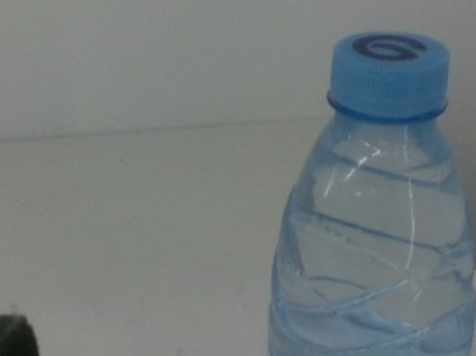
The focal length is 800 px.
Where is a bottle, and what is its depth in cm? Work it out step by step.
Pixel: (372, 304)
Edge pixels: (275, 257), (473, 257)
Apparent size = 473 - 275 = 198 px
True size ≈ 5.5 cm
Distance = focal length * true size / apparent size = 800 * 5.5 / 198 = 22.2 cm
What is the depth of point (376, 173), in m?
0.21
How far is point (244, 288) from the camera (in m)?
0.39
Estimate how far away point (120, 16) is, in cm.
49.8
